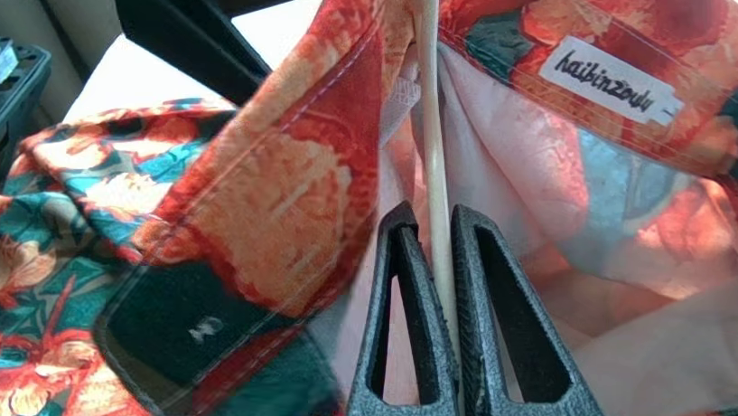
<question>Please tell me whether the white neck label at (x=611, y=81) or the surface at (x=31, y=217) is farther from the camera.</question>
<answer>The surface at (x=31, y=217)</answer>
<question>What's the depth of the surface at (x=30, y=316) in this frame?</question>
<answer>Approx. 33.8 centimetres</answer>
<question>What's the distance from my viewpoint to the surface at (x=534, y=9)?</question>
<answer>Approx. 15.3 centimetres</answer>
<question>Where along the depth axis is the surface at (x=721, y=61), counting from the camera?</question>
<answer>Approx. 16.3 centimetres</answer>
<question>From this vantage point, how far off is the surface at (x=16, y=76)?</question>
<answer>Approx. 63.3 centimetres</answer>
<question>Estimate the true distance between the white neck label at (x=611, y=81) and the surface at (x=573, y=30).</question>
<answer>Approx. 2.0 centimetres</answer>
